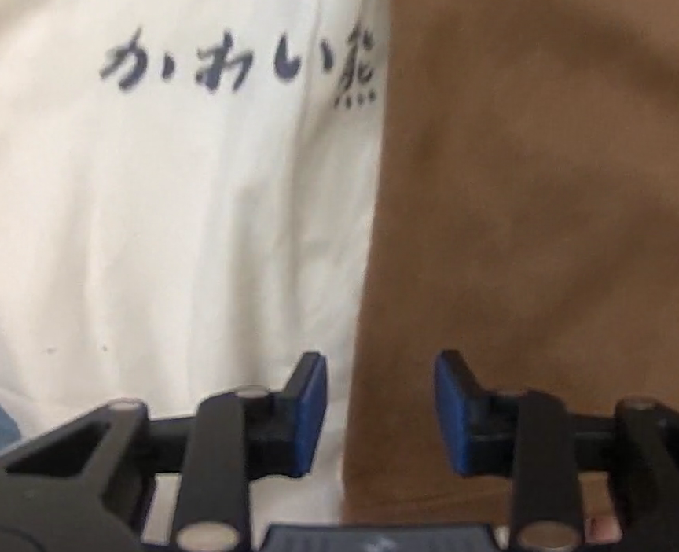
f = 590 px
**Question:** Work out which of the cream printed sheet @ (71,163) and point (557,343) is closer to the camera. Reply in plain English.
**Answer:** That's the cream printed sheet @ (71,163).

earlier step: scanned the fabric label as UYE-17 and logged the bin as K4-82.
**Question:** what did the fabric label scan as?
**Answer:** UYE-17

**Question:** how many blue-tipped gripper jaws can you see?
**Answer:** two

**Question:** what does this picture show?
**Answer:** it shows an open robot-style gripper in front of cream and brown fabric-like material, with japanese characters written on the cream part.

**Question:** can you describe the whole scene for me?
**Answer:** a black gripper with two blue-tipped jaws reaches in from the bottom of the view. behind it is a soft, wrinkled cream surface with dark japanese writing near the top, and a plain brown surface covers the right side. a bit of blue shows at the lower left edge.

